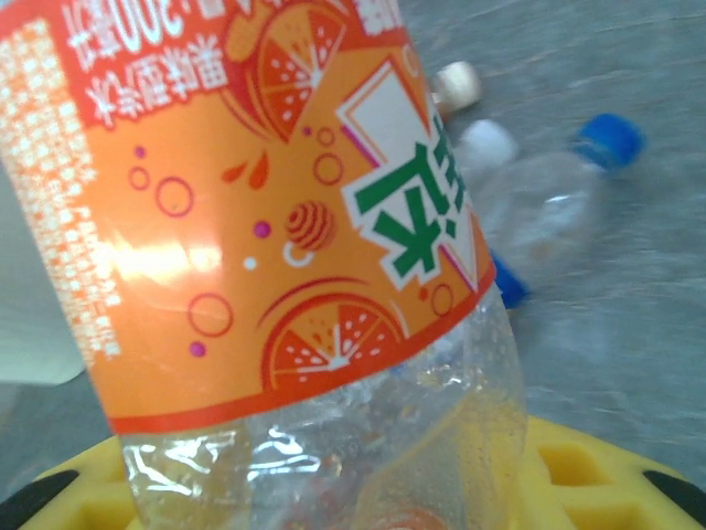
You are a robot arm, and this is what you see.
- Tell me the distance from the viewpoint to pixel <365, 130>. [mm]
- Around 59 mm.
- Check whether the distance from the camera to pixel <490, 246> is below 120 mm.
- Nope.
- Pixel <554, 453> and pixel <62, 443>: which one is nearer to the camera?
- Pixel <554, 453>.
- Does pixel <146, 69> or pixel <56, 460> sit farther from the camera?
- Pixel <56, 460>.
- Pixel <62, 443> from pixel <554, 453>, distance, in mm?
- Around 575 mm.
